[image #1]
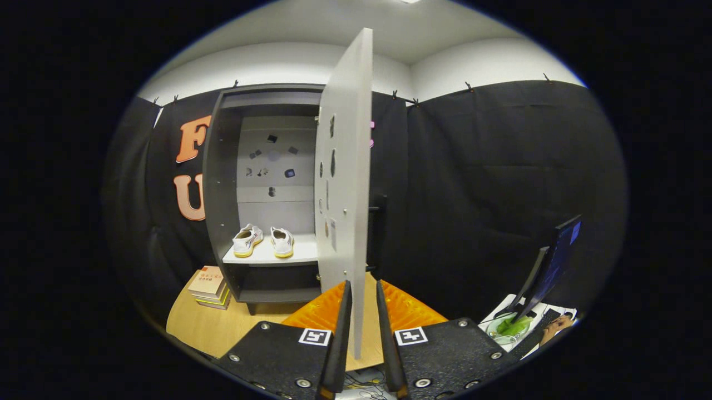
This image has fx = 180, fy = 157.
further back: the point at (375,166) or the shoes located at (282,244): The point at (375,166).
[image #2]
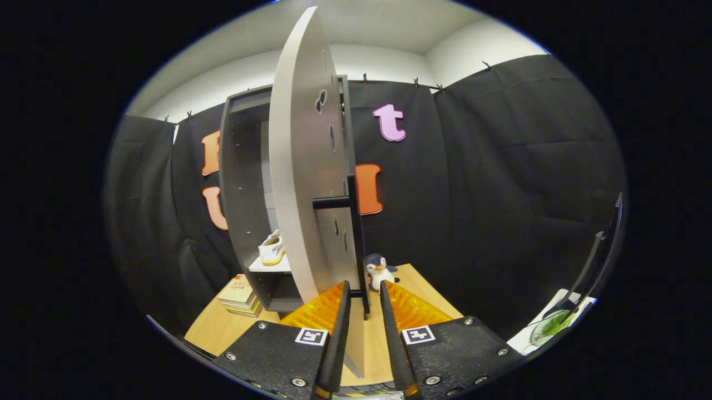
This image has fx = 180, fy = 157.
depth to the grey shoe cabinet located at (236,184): 48.5cm.
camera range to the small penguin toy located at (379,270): 76.1cm.
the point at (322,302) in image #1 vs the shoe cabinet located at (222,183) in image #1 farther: The shoe cabinet located at (222,183) in image #1.
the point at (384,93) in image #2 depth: 96.6cm.
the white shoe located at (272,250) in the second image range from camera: 50.1cm.
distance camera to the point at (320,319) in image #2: 8.5cm.
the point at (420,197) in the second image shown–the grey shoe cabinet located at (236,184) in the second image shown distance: 96.7cm.
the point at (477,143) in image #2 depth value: 86.9cm.
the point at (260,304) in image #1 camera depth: 60.6cm.
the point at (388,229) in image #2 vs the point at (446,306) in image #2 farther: The point at (388,229) in image #2.
